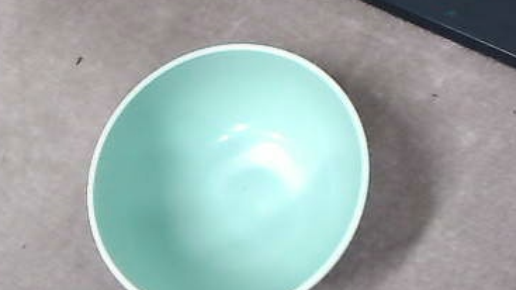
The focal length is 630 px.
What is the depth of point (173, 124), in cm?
30.3
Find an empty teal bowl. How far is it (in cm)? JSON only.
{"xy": [228, 176], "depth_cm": 31.5}
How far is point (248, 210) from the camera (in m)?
0.31
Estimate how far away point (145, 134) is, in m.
0.30
